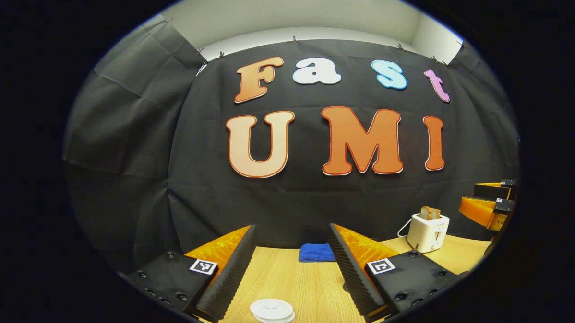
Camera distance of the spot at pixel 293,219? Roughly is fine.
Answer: 0.61 meters
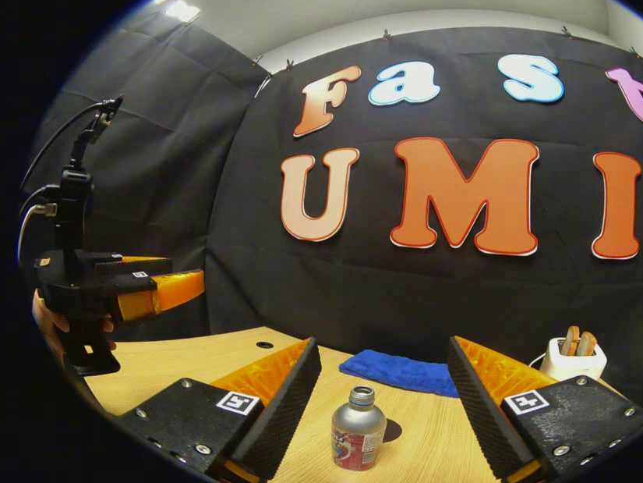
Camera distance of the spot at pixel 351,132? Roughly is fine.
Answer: 0.66 meters
